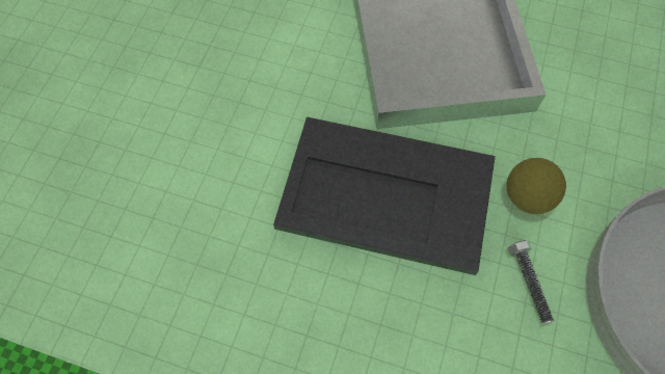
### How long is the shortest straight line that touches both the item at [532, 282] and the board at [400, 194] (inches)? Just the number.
0.6

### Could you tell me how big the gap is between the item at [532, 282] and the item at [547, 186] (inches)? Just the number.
0.7

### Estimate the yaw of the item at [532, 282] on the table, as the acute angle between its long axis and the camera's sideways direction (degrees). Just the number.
77

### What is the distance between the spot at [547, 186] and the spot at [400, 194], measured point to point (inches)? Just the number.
3.5

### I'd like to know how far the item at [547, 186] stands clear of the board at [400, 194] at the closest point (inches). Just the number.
0.4

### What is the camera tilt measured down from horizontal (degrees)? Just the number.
65

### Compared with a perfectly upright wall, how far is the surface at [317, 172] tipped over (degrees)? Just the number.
90

